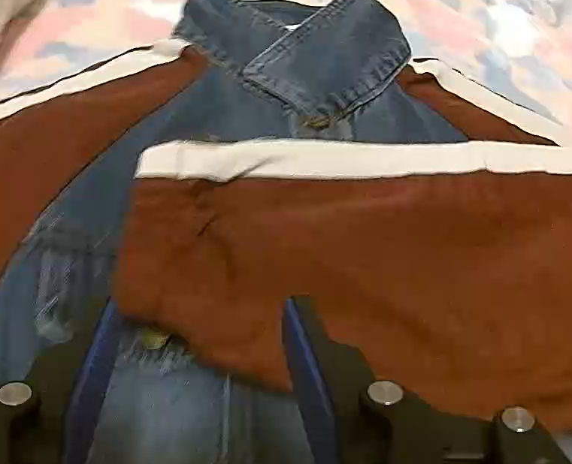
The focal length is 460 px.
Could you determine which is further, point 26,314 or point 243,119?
point 243,119

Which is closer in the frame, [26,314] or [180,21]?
[26,314]

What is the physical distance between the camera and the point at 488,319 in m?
0.254

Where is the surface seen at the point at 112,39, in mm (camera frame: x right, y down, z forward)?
(-139, -158, 339)

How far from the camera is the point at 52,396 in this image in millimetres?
76

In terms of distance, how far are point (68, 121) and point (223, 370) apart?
185 millimetres

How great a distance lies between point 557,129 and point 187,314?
36.9cm

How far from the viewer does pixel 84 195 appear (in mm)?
249

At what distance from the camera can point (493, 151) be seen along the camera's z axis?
32.4cm

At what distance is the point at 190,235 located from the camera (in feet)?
0.808

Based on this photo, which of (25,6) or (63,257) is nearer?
(63,257)

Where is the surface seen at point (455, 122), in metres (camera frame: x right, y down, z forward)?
(0.137, -0.083, 0.346)

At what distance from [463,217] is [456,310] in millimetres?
63

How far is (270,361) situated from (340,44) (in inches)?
10.14

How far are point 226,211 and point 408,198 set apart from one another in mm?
111

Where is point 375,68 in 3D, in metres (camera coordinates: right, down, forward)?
(0.074, -0.126, 0.349)

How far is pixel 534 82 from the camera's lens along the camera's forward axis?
1.409 feet

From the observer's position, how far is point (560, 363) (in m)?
0.249

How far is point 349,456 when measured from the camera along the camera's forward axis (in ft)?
0.241

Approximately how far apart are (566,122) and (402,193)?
0.862ft

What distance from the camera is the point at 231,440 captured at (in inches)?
7.90
